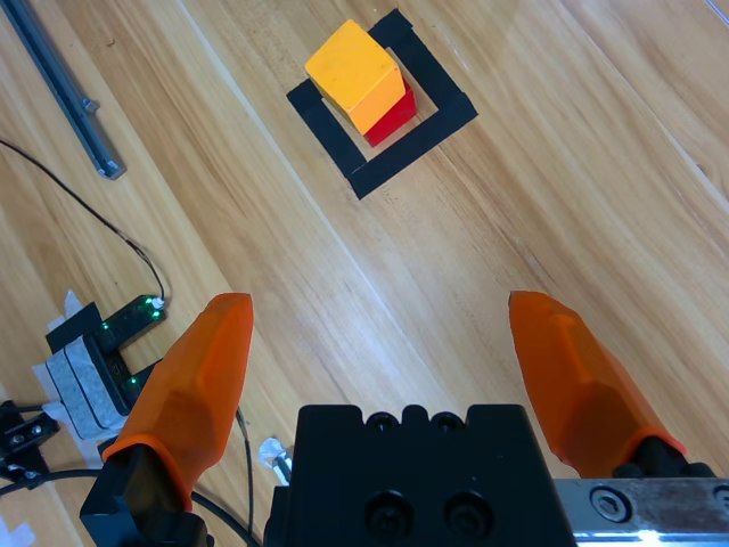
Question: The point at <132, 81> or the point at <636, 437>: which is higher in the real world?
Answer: the point at <636, 437>

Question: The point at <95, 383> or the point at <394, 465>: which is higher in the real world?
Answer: the point at <394, 465>

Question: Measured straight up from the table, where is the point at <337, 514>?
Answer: ~25.1 cm

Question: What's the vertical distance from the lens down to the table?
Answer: ~31.5 cm

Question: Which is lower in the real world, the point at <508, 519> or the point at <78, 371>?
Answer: the point at <78, 371>

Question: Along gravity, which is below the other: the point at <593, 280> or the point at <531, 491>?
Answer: the point at <593, 280>

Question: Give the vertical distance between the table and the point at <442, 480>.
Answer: ~24.4 cm

